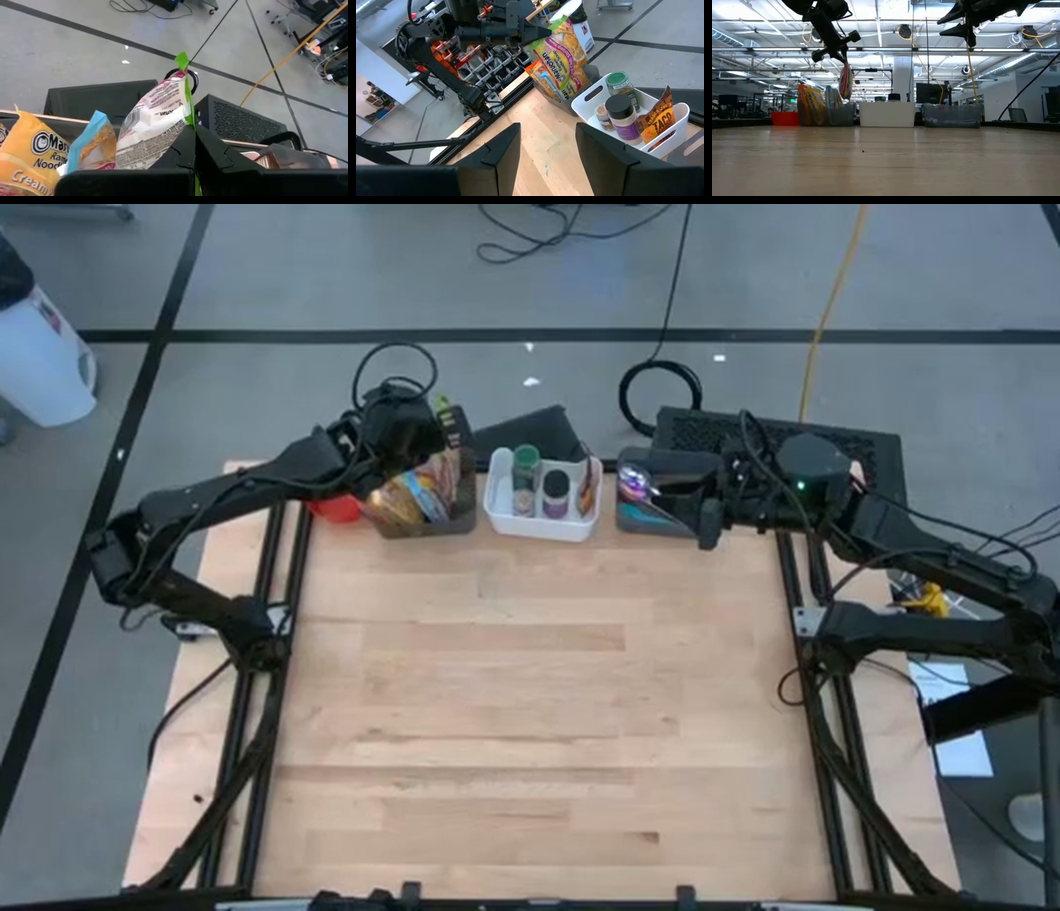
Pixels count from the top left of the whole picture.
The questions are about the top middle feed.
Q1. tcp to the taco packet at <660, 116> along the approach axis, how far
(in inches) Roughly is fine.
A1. It's 6 in.

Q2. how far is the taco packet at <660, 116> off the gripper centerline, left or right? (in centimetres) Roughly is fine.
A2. I'd say 20 cm to the right.

